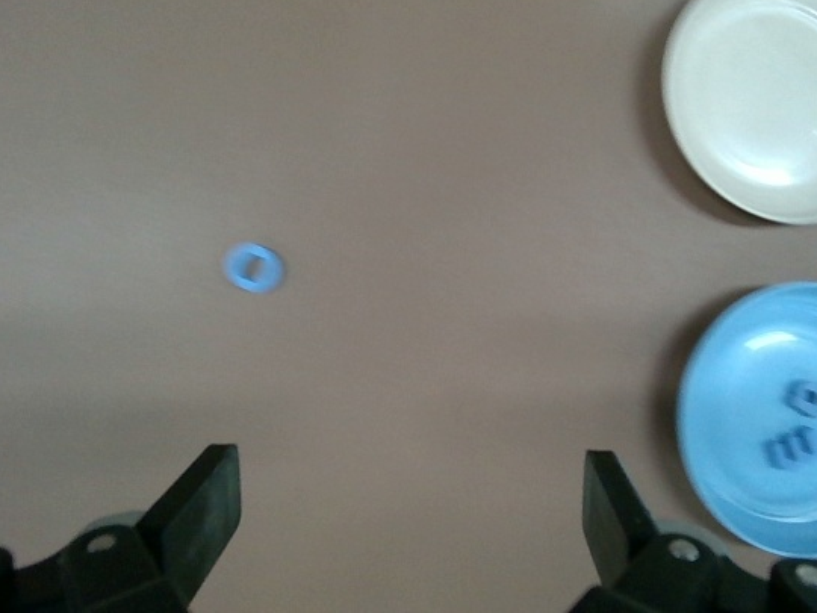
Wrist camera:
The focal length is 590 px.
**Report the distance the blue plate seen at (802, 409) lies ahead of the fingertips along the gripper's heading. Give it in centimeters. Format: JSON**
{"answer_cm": 26.5}

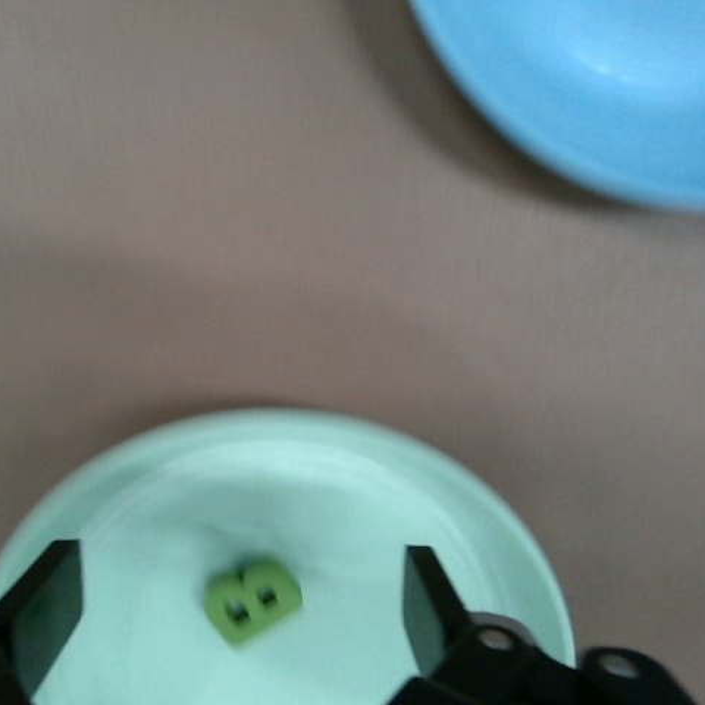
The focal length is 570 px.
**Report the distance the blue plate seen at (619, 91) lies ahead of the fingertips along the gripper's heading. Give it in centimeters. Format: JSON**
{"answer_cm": 2.2}

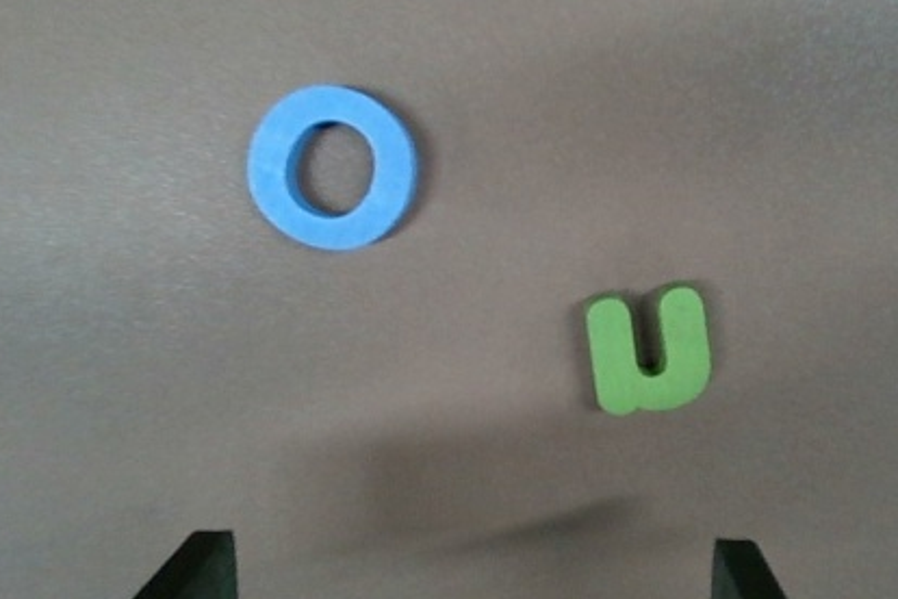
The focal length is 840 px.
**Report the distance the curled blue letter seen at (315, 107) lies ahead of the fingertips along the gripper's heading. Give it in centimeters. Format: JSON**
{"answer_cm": 0.5}

